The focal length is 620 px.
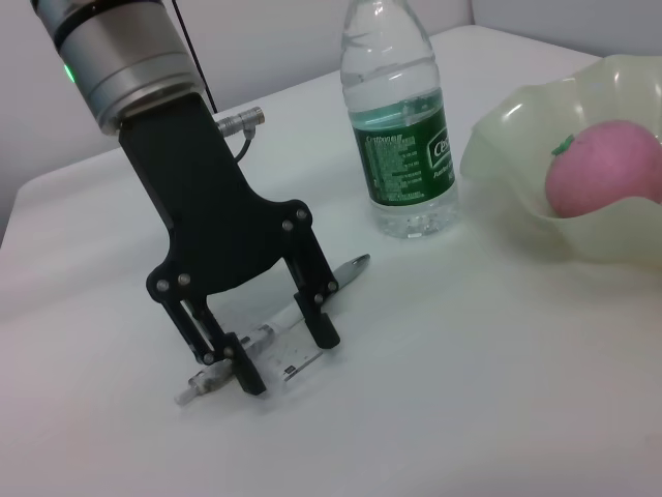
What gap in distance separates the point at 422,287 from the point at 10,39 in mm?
581

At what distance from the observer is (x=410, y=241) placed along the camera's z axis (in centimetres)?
42.5

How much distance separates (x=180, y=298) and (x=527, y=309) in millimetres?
182

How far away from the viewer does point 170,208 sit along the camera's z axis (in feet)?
0.91

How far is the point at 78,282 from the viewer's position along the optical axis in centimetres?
49.4

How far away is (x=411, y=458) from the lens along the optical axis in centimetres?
27.6

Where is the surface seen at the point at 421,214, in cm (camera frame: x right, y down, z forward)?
(5.5, -2.3, 41.2)

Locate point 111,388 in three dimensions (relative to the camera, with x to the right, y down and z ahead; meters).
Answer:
(-0.133, 0.081, 0.370)

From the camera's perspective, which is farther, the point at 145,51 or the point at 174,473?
the point at 174,473

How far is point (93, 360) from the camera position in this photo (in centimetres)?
39.9

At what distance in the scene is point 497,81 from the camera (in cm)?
63.6

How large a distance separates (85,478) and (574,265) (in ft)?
0.93

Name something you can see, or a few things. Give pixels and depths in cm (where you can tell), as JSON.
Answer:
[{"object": "pale green fruit plate", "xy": [524, 145], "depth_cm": 44.1}, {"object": "pink peach", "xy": [604, 171], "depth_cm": 34.6}, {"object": "clear ruler", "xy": [280, 350]}, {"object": "pen", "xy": [348, 275], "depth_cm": 39.7}, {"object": "bottle", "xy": [399, 134], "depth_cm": 38.1}]

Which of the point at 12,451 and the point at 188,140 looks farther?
the point at 12,451

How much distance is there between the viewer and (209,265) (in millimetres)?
282

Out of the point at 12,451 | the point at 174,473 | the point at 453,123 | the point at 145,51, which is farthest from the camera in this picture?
the point at 453,123

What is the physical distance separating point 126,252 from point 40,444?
0.20 metres

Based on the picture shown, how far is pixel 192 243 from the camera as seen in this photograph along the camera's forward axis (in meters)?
0.28
